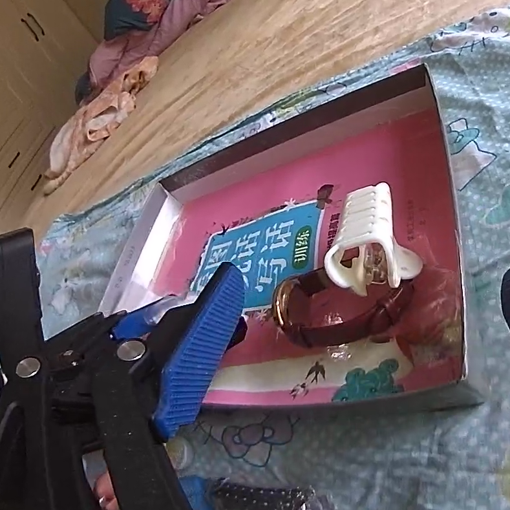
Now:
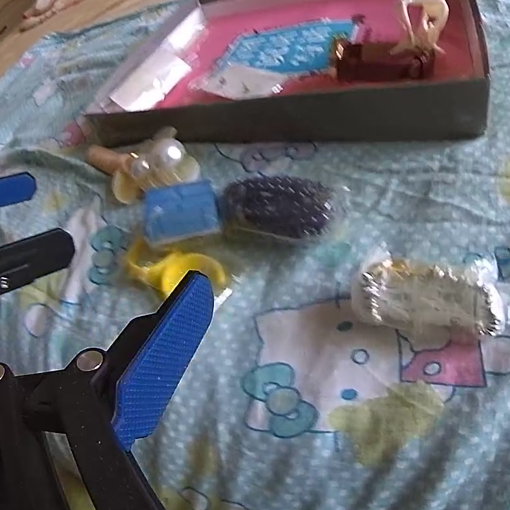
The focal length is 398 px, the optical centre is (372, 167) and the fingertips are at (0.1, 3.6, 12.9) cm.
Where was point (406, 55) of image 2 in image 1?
[366, 302]
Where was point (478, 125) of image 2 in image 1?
[471, 400]
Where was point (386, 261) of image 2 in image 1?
out of view
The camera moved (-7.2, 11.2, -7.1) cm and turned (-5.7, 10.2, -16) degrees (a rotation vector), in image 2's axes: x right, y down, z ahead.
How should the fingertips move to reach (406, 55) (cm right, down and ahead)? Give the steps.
Same point in image 1: (366, 302)
Lens distortion: small
Without the rotation = (366, 302) rotated by (5.7, -10.2, 16) degrees = (264, 246)
Disparity in y = 246 - 55 = 191 px
Pixels from centre = 246 - 167 = 79 px
Depth = (focal length · move down - pixels from centre · move ahead) / disparity = (398 · 11.2 - 79 · (-7.1)) / 191 = (4457.6 - (-560.9)) / 191 = 5018.5 / 191 = 26.3 cm
Right of the camera ≈ 2.3 cm
Down from the camera ≈ -7.7 cm
From the fingertips = (right, down, depth) - fingertips = (2.3, -7.7, 26.3) - (0.1, 3.6, 12.9) = (2.2, -11.3, 13.4) cm
Between the fingers? no
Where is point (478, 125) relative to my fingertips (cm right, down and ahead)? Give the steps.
Same point in image 1: (471, 400)
Lens distortion: too large to triangulate
Depth by eye ≈ 22.4 cm
Right of the camera ≈ 6.2 cm
Down from the camera ≈ -2.4 cm
From the fingertips = (right, down, depth) - fingertips = (6.2, -2.4, 22.4) - (0.1, 3.6, 12.9) = (6.1, -6.0, 9.5) cm
Between the fingers? no
